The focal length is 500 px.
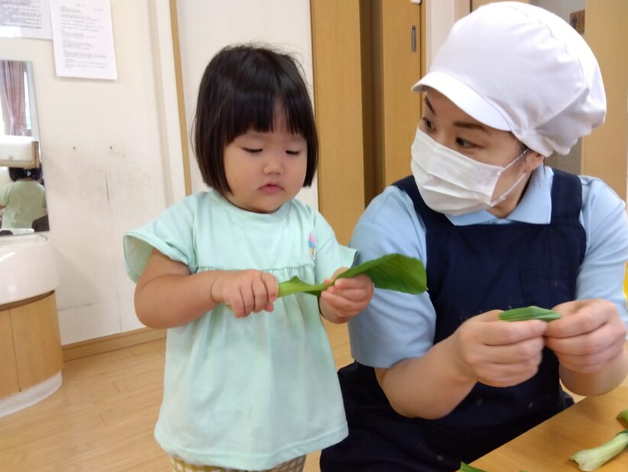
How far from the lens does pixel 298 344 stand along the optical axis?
83 cm

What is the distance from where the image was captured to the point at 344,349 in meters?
2.36

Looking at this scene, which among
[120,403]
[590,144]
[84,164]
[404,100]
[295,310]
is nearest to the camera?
[295,310]

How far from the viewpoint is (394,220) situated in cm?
82

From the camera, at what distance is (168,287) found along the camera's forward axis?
2.41 feet

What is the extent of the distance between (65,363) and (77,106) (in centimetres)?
119

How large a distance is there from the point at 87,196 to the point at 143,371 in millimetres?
859

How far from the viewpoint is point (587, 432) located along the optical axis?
0.61 meters

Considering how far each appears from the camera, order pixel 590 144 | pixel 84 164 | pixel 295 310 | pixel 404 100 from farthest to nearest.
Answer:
pixel 404 100
pixel 590 144
pixel 84 164
pixel 295 310

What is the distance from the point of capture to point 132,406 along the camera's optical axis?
1.91 meters

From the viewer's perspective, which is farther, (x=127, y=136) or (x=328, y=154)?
(x=328, y=154)

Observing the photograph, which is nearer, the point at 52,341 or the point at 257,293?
the point at 257,293

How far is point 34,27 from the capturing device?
2.18m

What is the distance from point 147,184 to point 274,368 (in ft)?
6.41

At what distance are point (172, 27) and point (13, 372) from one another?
5.48 feet

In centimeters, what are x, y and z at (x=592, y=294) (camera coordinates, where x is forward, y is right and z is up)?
(80, 44, -9)

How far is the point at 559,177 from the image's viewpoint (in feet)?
2.89

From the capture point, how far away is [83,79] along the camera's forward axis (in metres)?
2.31

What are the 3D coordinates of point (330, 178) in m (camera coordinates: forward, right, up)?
(3.15, 0.10, 0.36)

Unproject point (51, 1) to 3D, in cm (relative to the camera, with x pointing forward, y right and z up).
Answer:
(220, -115, 103)

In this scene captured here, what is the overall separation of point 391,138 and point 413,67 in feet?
1.74

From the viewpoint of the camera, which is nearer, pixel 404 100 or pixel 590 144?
pixel 590 144

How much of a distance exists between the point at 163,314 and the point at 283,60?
0.47 meters
